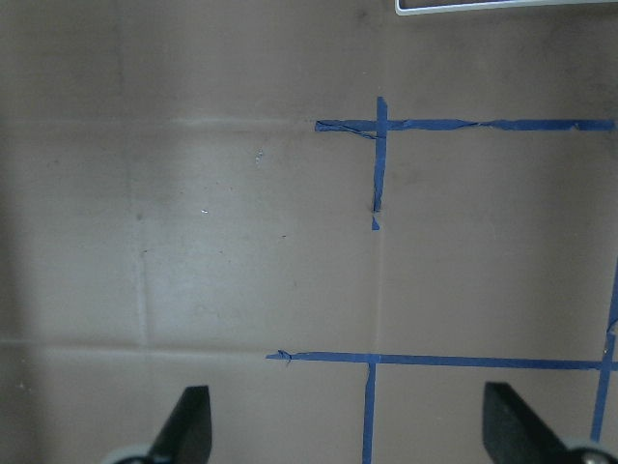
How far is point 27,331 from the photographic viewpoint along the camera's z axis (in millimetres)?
500

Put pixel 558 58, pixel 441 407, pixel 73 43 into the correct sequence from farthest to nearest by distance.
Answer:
pixel 441 407
pixel 73 43
pixel 558 58

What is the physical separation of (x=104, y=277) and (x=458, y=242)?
1.215 feet

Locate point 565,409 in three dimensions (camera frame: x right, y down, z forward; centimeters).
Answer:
(26.9, 18.8, 47.3)

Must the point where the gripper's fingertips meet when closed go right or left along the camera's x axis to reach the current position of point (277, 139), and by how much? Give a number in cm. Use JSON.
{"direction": "left", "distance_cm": 4.4}

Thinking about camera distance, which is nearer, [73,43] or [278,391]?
[73,43]

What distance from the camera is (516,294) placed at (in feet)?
1.484

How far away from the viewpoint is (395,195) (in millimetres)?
441

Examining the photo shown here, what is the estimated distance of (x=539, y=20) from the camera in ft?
1.316

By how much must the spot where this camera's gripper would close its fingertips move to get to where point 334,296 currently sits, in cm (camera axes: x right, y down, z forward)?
(1.3, 0.9, 30.6)

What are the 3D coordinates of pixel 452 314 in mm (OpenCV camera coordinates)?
(145, 85, 462)

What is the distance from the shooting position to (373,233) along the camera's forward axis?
1.478ft

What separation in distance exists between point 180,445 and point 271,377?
0.393 meters

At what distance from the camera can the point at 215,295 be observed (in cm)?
47.5

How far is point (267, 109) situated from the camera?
0.434m

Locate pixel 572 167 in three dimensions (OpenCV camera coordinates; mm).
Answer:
(247, -61, 425)

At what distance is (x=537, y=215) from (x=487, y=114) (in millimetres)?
109

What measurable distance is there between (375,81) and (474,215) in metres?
0.161

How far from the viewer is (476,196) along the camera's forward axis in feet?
1.431

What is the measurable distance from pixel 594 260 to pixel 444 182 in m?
0.168

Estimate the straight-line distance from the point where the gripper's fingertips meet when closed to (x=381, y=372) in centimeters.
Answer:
33.9

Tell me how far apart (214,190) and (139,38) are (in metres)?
0.160

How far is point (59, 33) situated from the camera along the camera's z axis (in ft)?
1.418

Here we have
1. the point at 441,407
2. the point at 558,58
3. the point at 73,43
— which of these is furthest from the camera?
the point at 441,407

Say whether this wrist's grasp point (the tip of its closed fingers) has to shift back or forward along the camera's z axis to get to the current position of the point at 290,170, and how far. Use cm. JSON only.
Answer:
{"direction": "forward", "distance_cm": 28.4}

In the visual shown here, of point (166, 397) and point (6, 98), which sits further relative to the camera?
point (166, 397)

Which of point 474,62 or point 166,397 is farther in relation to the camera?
point 166,397
